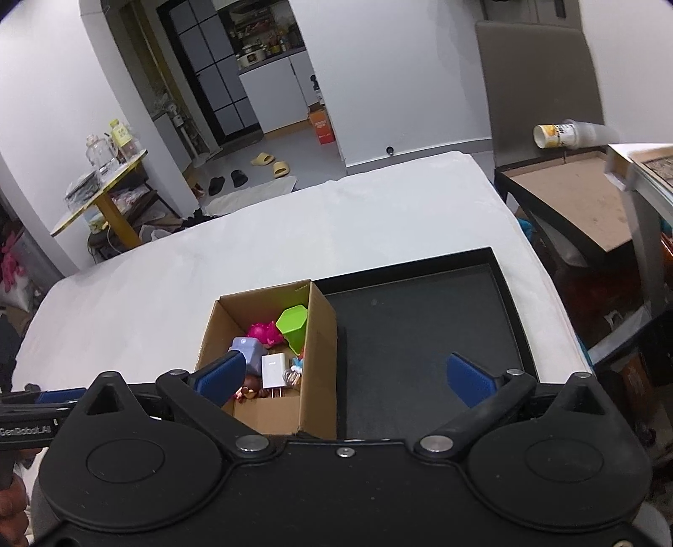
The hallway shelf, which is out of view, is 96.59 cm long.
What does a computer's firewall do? It monitors network traffic and blocks connections that aren't allowed.
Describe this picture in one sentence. A black robot with blue-tipped grippers faces a white-covered table holding an open box of small colourful items and a black tray, with a home interior behind it.
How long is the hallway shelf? The hallway shelf is 96.59 cm long.
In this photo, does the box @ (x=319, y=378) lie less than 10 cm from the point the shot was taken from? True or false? False.
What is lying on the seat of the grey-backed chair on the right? A stack of disposable cups is lying on the chair.
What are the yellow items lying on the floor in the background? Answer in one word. Slippers
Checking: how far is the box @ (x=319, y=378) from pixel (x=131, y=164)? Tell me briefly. A string stretched from the box @ (x=319, y=378) to pixel (x=131, y=164) would measure 101.9 cm.
